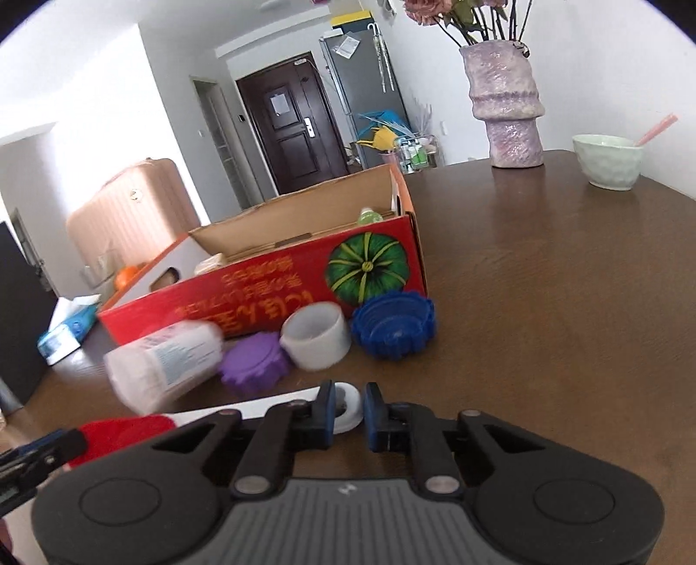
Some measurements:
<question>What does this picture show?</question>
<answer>A black gripper is at a brown table holding a cardboard box, small plastic items, a vase of flowers and a bowl, with a room and a dark door behind.</answer>
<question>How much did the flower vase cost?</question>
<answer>The photo can't tell us what the vase cost.</answer>
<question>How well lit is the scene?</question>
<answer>Brightly lit</answer>
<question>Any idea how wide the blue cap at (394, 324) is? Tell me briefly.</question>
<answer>About 5.2 centimeters.</answer>
